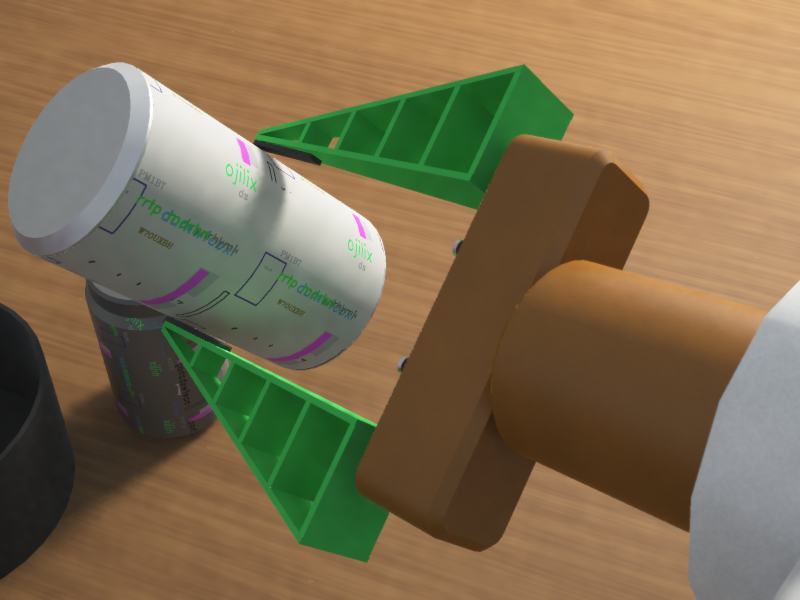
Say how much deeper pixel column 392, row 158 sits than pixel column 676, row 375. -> 10.5 centimetres
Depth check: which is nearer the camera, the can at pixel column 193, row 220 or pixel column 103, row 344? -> the can at pixel column 193, row 220
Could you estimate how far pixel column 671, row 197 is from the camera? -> 87.2 centimetres
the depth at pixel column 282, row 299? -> 35.5 centimetres
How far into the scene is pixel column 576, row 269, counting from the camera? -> 24.6 centimetres
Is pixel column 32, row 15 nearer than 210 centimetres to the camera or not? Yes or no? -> yes
